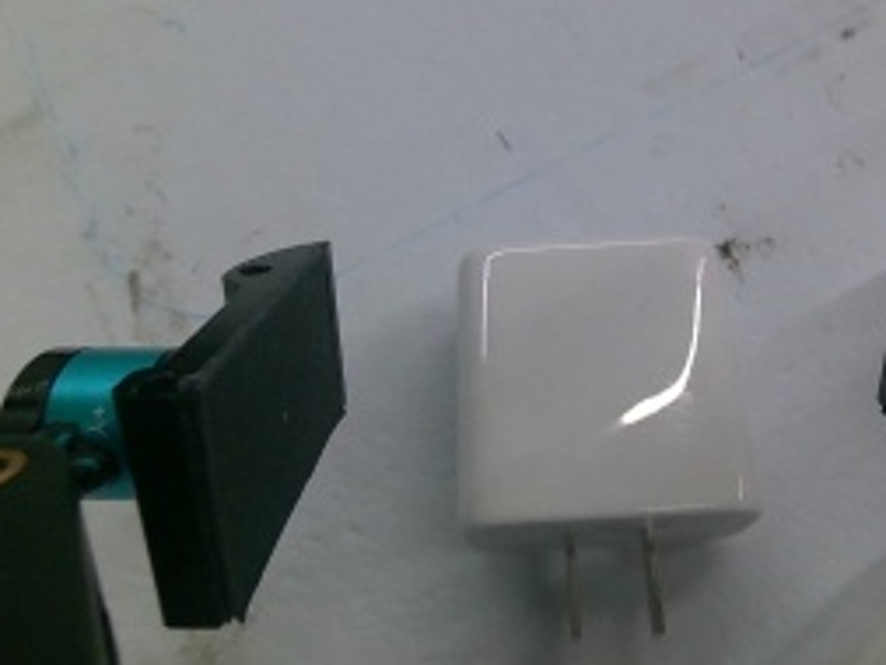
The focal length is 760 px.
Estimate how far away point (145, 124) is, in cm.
18.3
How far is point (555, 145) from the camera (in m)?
0.180
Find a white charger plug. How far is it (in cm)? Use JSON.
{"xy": [604, 386], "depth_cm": 12.2}
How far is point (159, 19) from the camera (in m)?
0.200
